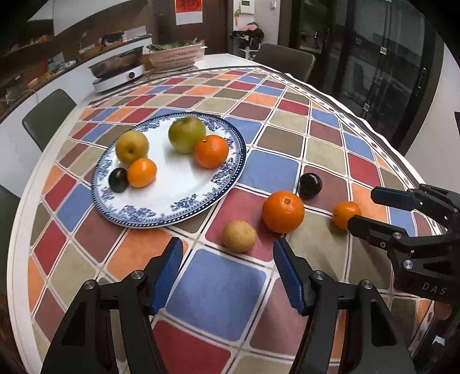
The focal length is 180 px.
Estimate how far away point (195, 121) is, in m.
0.21
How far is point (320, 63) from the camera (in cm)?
109.0
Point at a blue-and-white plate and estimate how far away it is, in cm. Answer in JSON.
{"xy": [172, 198], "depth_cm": 18.3}
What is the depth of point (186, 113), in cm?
28.0
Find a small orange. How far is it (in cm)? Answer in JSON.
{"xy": [345, 214], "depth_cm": 14.9}
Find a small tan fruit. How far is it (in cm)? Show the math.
Pixel: (239, 236)
Edge pixels: (223, 229), (254, 244)
Size in pixels = sqrt((254 - 223)^2 + (244 - 229)^2) = 34 px
Actual size ≈ 2.9 cm
Depth = focal length * actual size / size in pixels = 180 * 2.9 / 34 = 15.4 cm
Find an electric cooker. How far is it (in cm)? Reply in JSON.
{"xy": [117, 71], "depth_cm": 47.0}
